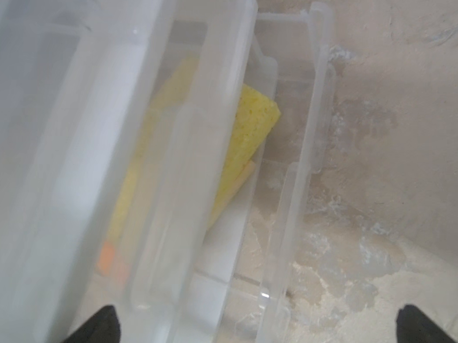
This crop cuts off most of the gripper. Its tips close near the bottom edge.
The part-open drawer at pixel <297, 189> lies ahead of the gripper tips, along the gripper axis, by 0.115 m.
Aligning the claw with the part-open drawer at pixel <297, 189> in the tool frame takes 0.026 m right and 0.023 m down.
